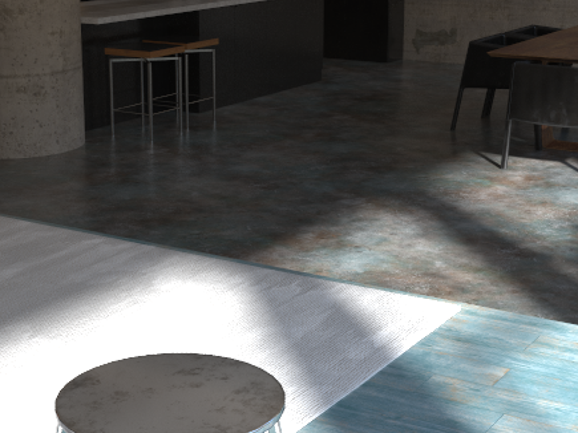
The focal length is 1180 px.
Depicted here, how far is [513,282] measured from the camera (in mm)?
5902

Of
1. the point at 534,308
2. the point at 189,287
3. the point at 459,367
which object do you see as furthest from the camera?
the point at 534,308

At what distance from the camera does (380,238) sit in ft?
21.7

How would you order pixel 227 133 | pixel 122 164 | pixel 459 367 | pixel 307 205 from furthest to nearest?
pixel 227 133 → pixel 122 164 → pixel 307 205 → pixel 459 367

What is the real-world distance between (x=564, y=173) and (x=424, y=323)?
14.4 feet

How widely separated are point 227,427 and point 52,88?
668 centimetres

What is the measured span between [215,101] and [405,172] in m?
2.81

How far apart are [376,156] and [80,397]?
6474 millimetres

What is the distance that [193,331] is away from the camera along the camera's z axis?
156 inches

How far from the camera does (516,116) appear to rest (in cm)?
818

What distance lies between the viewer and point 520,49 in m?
8.67

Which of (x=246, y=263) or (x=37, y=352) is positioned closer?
(x=37, y=352)

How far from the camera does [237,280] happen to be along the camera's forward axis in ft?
14.7

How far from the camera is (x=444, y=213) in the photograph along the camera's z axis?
23.4 feet

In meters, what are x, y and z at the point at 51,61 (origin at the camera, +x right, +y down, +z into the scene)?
(-1.73, -1.12, 8.49)

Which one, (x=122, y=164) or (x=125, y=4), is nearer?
(x=122, y=164)

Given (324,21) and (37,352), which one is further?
(324,21)

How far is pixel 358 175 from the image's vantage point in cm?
805

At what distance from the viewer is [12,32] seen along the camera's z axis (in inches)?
326

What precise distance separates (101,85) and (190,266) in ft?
17.1

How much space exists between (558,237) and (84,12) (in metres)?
4.47

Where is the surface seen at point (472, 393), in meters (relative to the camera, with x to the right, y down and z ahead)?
(0.54, 0.52, 3.51)

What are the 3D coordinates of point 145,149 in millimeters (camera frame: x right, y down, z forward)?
(-1080, -506, 8842)
